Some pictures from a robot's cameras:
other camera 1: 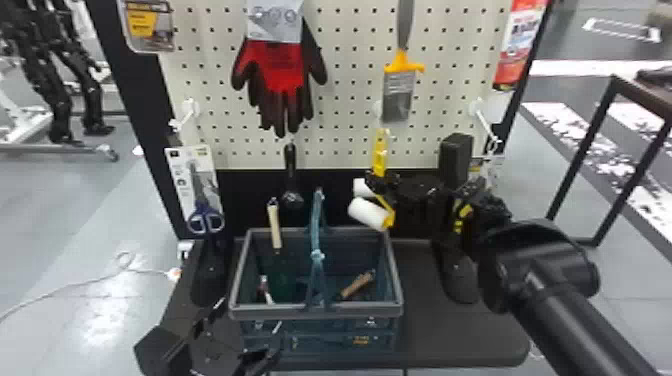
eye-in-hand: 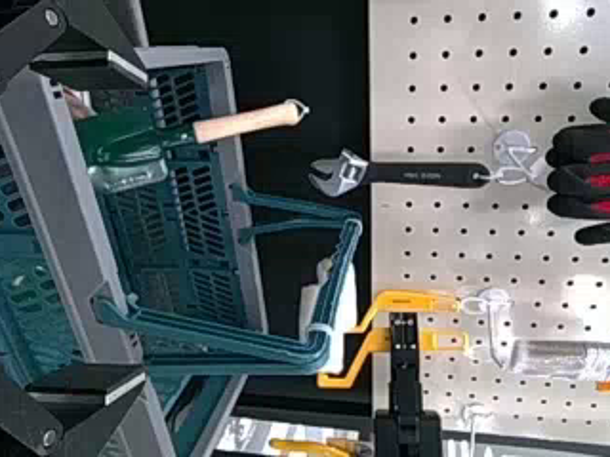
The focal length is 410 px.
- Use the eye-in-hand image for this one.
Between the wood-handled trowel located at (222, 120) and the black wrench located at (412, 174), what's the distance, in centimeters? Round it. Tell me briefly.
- Somewhere around 16 centimetres.
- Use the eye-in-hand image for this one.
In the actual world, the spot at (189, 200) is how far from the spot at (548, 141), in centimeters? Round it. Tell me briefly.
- Around 35 centimetres, point to point.
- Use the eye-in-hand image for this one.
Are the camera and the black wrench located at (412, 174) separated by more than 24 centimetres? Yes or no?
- yes
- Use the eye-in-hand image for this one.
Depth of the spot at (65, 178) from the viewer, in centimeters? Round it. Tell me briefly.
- 20 centimetres from the camera.
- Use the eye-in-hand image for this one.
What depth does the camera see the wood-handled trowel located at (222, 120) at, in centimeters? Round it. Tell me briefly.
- Close to 35 centimetres.
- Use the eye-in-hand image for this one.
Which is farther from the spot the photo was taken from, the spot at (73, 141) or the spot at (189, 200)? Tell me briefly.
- The spot at (189, 200) lies farther out.
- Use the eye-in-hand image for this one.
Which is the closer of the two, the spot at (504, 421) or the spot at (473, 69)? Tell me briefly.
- The spot at (473, 69) is nearer.
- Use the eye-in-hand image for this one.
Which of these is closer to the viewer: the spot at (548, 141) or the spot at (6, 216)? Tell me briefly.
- Should be the spot at (6, 216).
